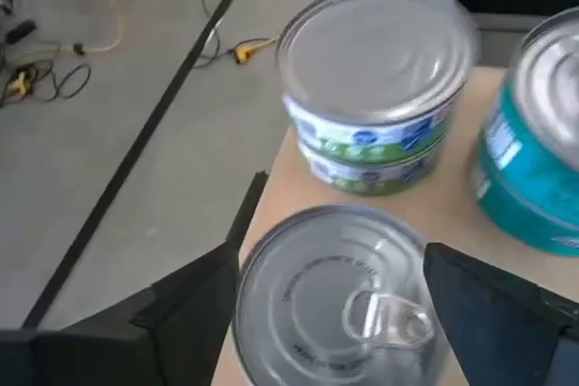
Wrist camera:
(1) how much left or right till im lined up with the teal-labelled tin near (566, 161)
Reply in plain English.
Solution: 7.7 centimetres right to line up with the teal-labelled tin near (566, 161).
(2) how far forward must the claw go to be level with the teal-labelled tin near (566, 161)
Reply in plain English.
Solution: Looks like 1.3 centimetres.
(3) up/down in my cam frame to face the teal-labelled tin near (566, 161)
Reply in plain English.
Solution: Shift up, then it points at the teal-labelled tin near (566, 161).
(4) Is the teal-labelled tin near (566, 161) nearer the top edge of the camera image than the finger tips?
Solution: Yes.
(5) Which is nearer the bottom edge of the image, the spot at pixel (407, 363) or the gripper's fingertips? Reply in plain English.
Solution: The spot at pixel (407, 363) is nearer the bottom of the image than the gripper's fingertips.
